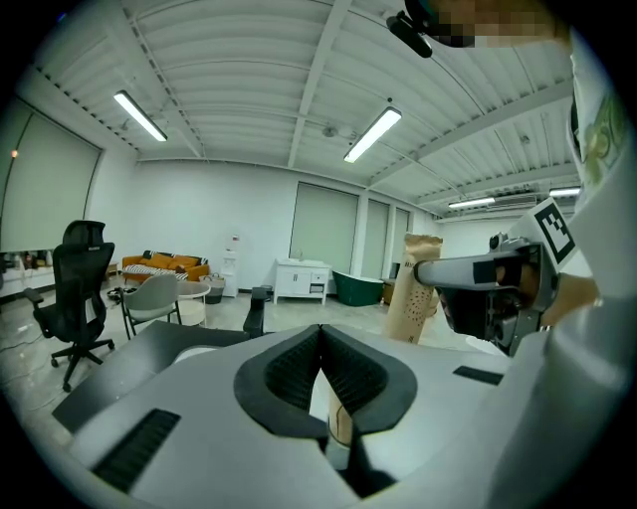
The camera sees the spot at (299, 141) at a depth of 226 centimetres.
The scene depth at the spot at (349, 303) is 333 centimetres.
The camera sees the spot at (366, 206) at a depth of 407 centimetres.
